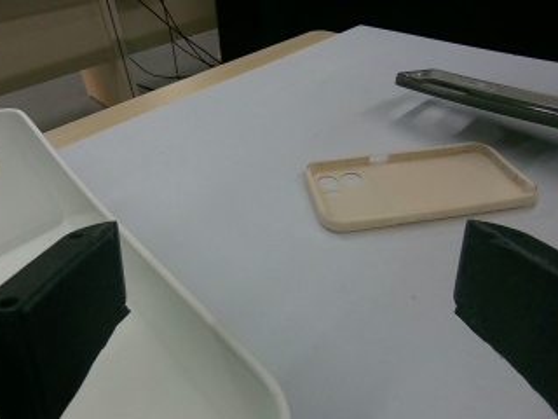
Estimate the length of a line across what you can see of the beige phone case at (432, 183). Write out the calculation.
True span ≈ 17.3 cm
Edge pixels: (312, 199), (519, 172)
Span in pixels = √((519 − 312)² + (199 − 172)²) = 209 px
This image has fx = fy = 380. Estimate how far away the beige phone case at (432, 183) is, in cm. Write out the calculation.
Distance from the camera = focal length × true span / span in pixels = 380 × 17.3 / 209 = 31.5 cm
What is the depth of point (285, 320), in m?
0.225
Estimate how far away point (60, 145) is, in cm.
44.6
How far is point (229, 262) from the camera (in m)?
0.262
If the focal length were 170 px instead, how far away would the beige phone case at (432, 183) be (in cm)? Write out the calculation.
Distance from the camera = focal length × true span / span in pixels = 170 × 17.3 / 209 = 14.1 cm
